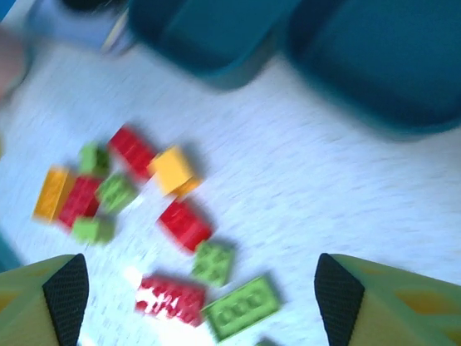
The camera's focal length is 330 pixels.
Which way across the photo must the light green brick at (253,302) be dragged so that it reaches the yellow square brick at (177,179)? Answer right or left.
Left
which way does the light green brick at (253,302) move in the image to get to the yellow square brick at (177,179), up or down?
Up
